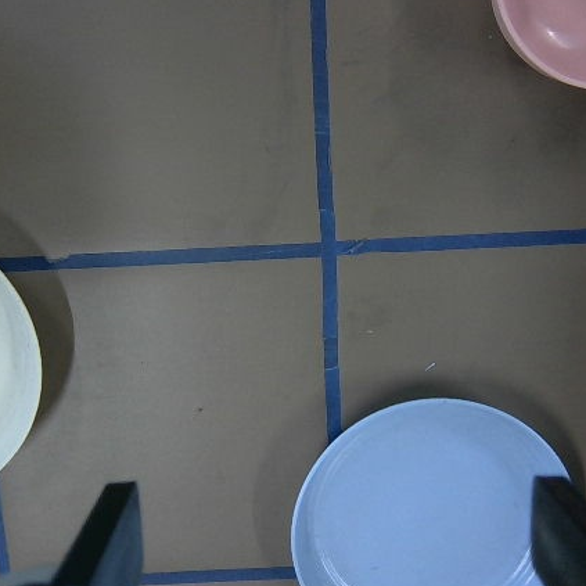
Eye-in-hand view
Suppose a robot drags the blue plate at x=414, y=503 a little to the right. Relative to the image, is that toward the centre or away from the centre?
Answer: away from the centre
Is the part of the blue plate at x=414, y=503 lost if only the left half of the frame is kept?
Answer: yes
